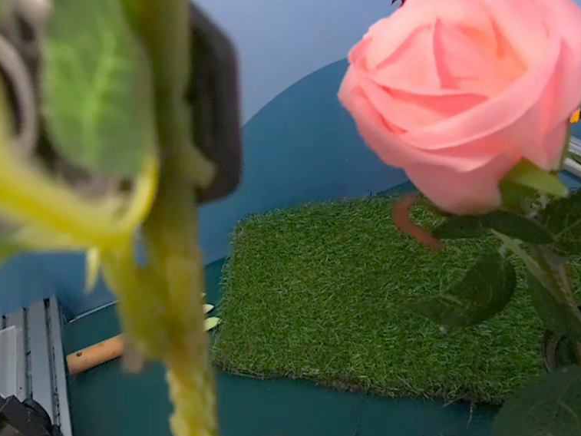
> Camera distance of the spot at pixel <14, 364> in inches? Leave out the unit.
25.6
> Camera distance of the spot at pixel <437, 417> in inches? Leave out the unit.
22.2
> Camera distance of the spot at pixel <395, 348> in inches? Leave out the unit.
24.6
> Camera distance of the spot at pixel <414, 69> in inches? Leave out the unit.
5.3
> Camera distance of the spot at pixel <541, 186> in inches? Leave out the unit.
5.6
